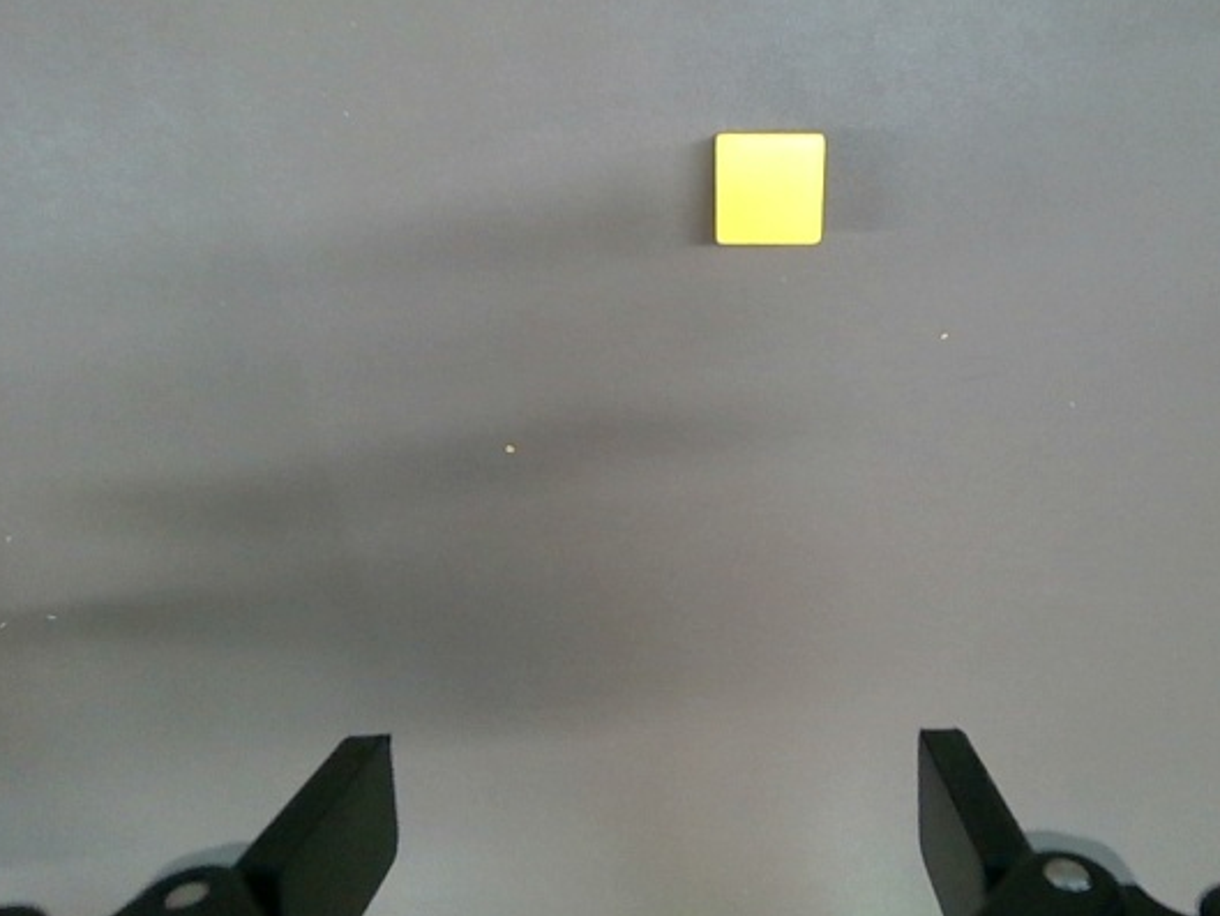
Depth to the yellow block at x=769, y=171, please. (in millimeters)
404 mm from the camera.

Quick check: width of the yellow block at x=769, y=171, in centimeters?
Approximately 4.8 cm.

